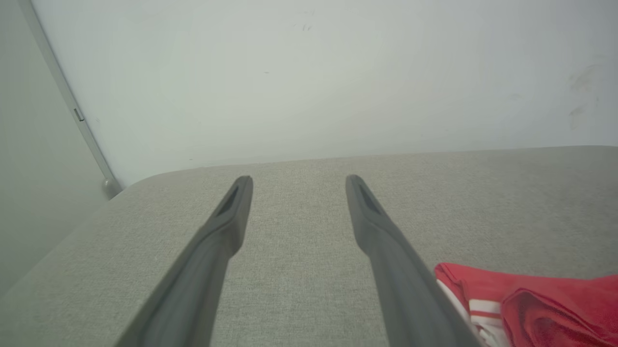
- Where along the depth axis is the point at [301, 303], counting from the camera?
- 8.5 inches
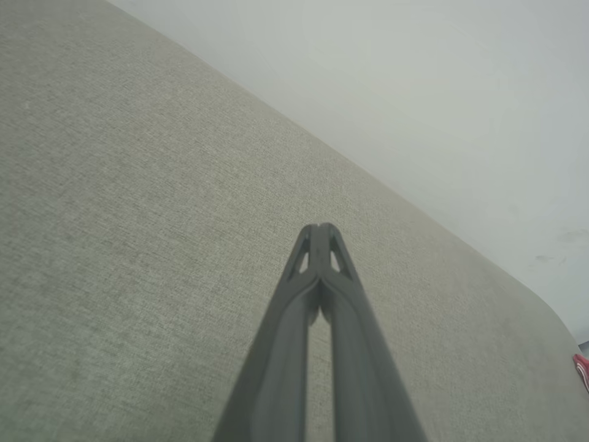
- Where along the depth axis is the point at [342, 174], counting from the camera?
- 14.9 inches
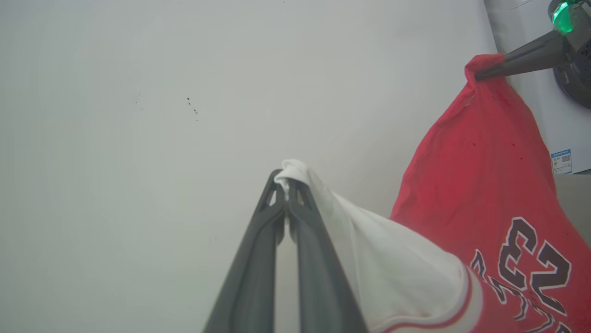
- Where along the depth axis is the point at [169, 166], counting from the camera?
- 16.7 inches
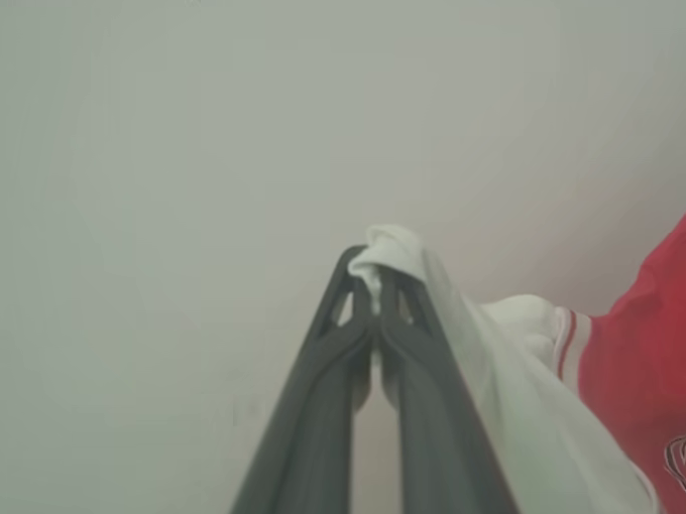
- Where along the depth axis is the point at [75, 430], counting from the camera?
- 12.4 inches
